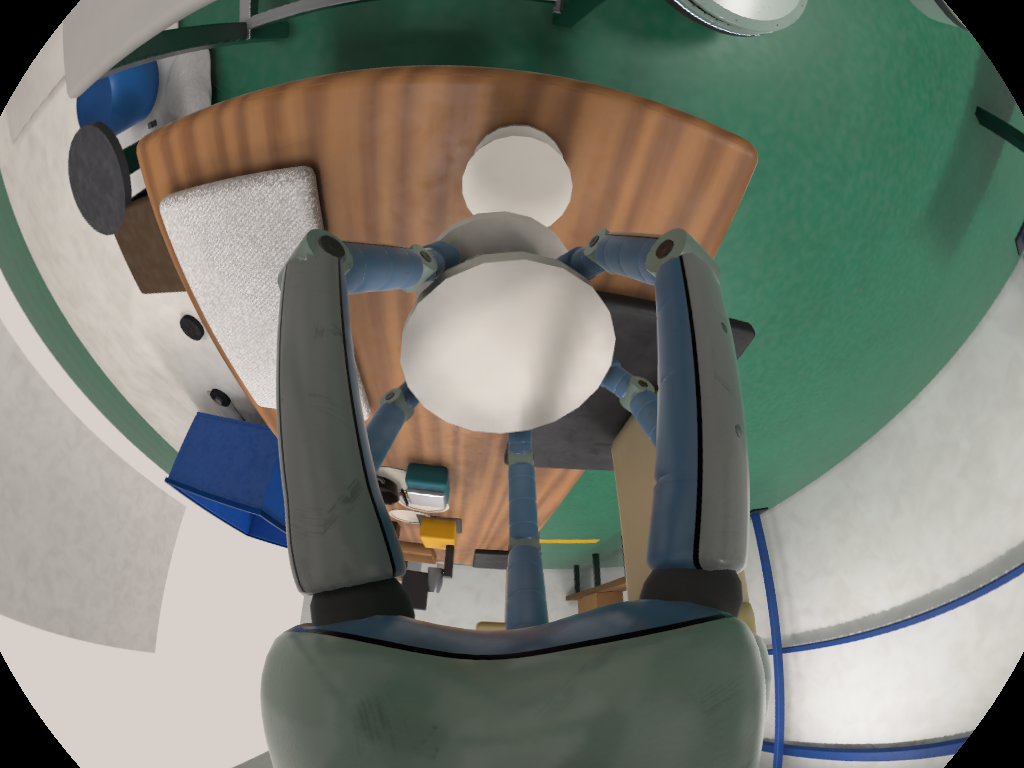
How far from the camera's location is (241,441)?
1.671m

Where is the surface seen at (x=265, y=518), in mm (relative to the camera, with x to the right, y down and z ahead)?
(-1355, 739, 1481)

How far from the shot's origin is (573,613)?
5.751 meters

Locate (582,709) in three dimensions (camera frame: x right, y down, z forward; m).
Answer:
(0.006, 0.027, 0.019)

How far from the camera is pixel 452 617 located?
546.7 cm

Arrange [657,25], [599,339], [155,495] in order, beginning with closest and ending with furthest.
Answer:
1. [599,339]
2. [657,25]
3. [155,495]

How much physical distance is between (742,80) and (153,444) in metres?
6.450

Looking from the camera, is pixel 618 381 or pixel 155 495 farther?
pixel 155 495

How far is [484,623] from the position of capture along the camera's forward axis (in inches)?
54.16

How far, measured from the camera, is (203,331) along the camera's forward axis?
55.83 inches

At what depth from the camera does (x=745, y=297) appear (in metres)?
1.270

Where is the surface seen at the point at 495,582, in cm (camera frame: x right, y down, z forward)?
(-32.1, 386.3, 602.4)

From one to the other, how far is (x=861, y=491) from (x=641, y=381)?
4677 millimetres

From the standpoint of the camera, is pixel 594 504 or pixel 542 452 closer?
pixel 542 452

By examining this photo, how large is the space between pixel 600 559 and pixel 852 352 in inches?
211.29

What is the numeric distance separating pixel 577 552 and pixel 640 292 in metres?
5.441

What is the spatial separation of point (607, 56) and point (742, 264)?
3.096 feet

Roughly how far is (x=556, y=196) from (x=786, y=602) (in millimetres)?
5604

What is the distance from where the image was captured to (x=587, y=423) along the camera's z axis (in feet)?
1.918

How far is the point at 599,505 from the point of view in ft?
10.519

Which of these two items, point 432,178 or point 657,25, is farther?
point 657,25

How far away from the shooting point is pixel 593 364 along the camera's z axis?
14.8cm

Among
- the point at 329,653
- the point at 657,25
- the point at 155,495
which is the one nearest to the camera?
the point at 329,653
